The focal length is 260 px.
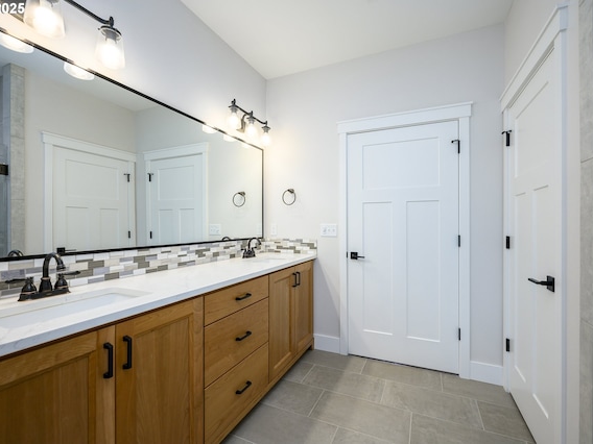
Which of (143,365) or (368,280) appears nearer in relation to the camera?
(143,365)

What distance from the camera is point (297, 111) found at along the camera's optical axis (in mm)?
2710

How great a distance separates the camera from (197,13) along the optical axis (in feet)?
6.60

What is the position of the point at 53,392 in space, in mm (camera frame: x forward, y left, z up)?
(810, 707, -500)

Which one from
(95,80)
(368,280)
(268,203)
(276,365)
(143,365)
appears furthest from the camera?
(268,203)

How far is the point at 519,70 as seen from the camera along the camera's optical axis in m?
1.54

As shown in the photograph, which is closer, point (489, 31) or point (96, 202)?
point (96, 202)

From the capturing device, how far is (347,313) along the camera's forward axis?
2456mm

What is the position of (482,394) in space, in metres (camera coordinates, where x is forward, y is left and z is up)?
(1.81, -1.35, -1.24)

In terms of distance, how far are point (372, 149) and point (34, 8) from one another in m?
2.17

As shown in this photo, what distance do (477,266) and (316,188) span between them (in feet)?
5.03

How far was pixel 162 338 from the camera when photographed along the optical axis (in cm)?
112

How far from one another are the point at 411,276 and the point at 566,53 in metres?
1.67

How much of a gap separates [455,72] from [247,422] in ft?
9.77

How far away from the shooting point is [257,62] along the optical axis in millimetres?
2579

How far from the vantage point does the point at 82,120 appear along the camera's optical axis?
55.5 inches

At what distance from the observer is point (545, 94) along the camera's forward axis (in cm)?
127

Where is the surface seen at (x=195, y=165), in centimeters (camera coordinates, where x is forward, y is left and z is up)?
(204, 76, 43)

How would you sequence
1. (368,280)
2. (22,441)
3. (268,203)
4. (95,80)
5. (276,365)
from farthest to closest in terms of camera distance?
(268,203) > (368,280) > (276,365) > (95,80) > (22,441)

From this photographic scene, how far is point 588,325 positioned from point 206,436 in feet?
5.60

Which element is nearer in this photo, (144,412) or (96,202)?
(144,412)

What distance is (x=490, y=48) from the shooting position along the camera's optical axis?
1963mm

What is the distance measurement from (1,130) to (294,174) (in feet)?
6.46
